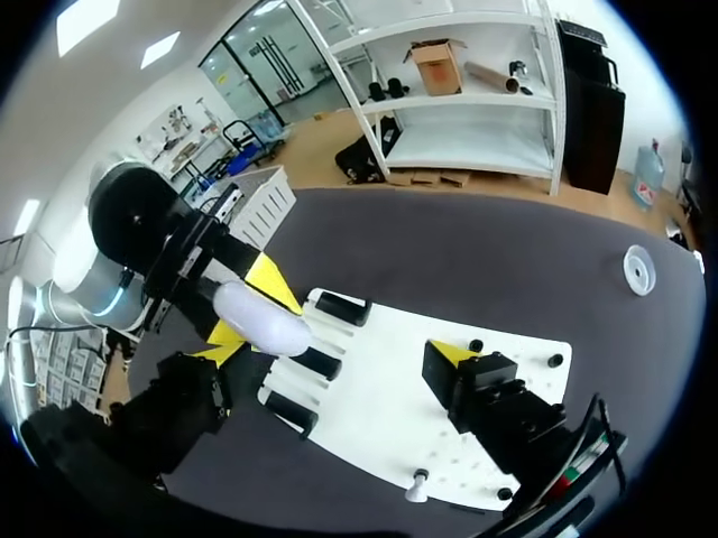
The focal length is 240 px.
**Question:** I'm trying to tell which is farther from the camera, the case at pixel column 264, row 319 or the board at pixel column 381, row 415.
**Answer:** The farther one is the board.

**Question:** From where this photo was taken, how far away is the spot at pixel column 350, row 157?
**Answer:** About 1.67 metres.

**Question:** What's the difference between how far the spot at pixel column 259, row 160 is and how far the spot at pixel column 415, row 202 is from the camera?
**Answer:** It's 2.80 metres deeper.

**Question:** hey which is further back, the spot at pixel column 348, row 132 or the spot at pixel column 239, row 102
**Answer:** I think the spot at pixel column 239, row 102.

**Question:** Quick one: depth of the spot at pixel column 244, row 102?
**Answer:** It's roughly 3.23 metres from the lens.

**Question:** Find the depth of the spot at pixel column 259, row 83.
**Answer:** Approximately 2.91 metres.

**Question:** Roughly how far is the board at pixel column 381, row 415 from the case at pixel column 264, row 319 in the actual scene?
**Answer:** Best guess: 0.15 metres.

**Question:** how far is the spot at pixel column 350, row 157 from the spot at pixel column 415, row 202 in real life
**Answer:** About 1.52 metres apart.

